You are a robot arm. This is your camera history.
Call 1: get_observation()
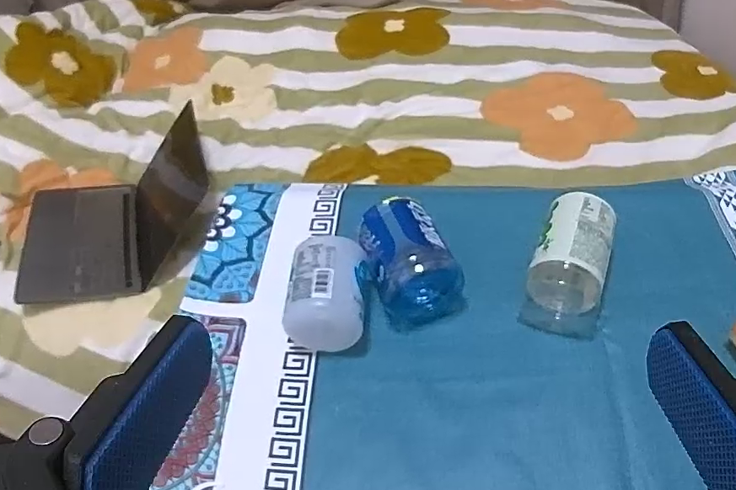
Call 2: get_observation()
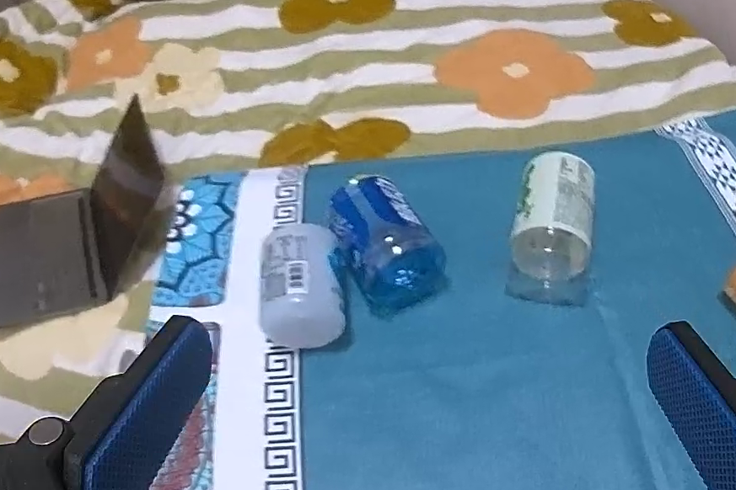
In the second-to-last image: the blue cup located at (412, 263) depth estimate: 38.4 centimeters
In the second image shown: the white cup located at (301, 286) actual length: 9.3 centimeters
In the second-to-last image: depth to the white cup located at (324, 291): 36.2 centimeters
